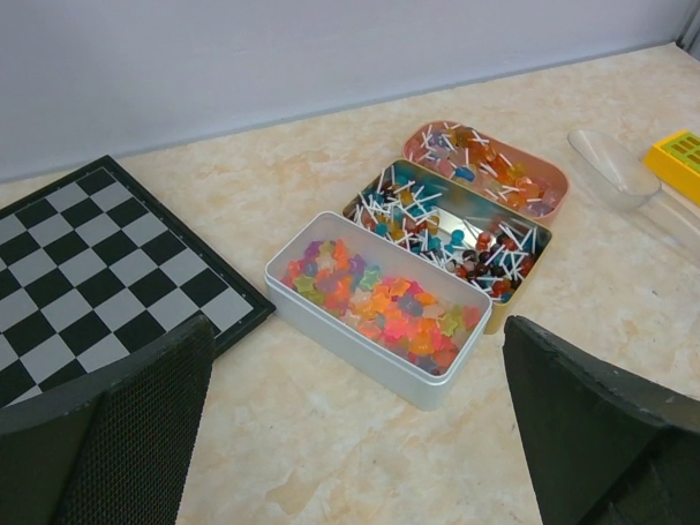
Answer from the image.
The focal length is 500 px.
From the lens, the spot at [335, 24] is about 630mm away.
Of the spot at [145, 375] and the spot at [390, 257], the one sitting further away is the spot at [390, 257].
Looking at the spot at [52, 376] and the spot at [639, 292], what sits nearer the lens is the spot at [52, 376].
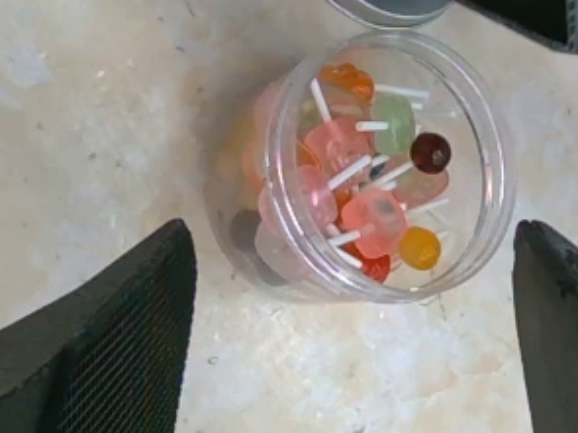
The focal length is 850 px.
From the lens, the spot at [357, 198] is about 271mm away.
Of the spot at [477, 310] and the spot at [151, 28], the one sitting further away is the spot at [477, 310].
Looking at the spot at [32, 51] and the spot at [112, 365], what sits nearer the lens is the spot at [112, 365].
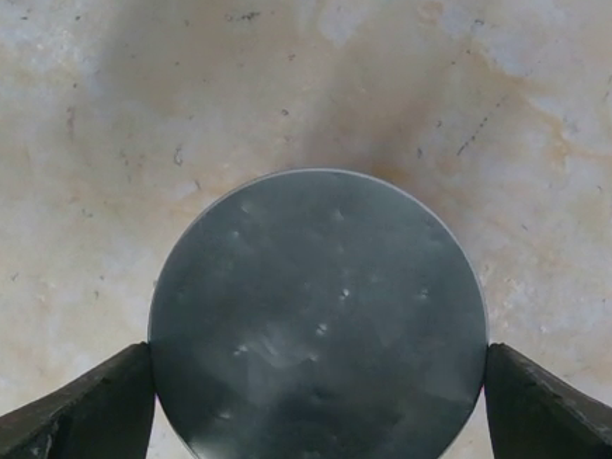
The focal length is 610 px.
From the lens, the spot at [455, 386] is about 140mm away.
Of the spot at [434, 174] and the spot at [275, 353], the one sitting further away is the spot at [434, 174].
Looking at the spot at [403, 362] and the spot at [128, 336], what sits nearer the lens is the spot at [403, 362].
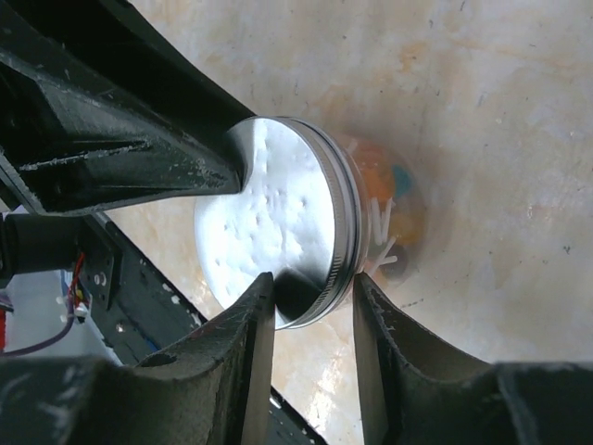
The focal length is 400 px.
From the lens, the spot at [485, 336] is about 160mm away.
Of the spot at [107, 337] and the spot at [9, 38], the one sitting further away is the spot at [107, 337].
Looking at the spot at [482, 170] and the spot at [325, 53], what sits nearer the lens is the spot at [482, 170].
